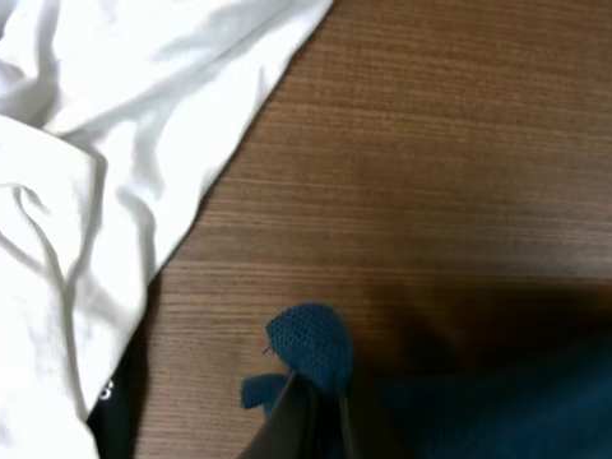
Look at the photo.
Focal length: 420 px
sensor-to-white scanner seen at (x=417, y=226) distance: Not found.
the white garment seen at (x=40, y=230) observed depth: 15 centimeters.
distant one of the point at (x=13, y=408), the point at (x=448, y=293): The point at (x=448, y=293).
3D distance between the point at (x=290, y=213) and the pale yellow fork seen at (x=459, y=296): No pale yellow fork in view.
